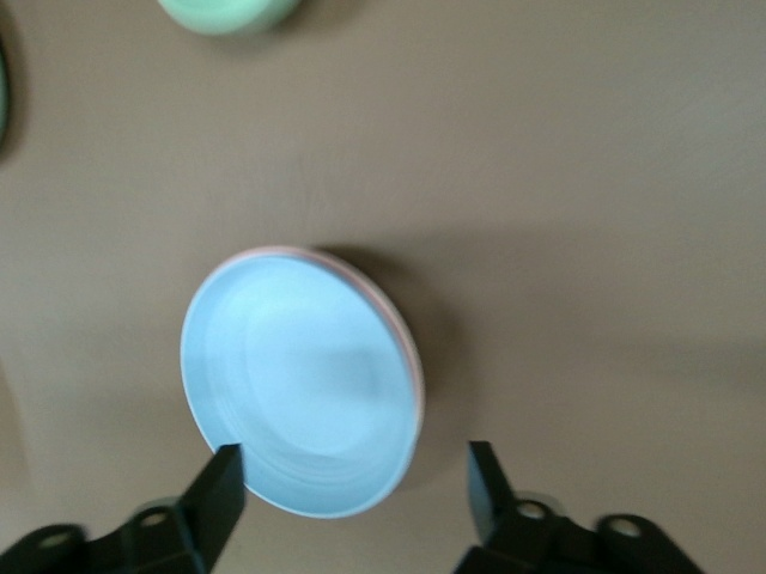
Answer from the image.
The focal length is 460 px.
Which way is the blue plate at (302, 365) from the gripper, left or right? I'd say left.
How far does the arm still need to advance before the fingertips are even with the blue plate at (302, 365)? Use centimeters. Approximately 16.8 centimeters.
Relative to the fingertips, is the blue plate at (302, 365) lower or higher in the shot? The blue plate at (302, 365) is higher in the shot.
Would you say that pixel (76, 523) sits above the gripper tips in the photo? No.
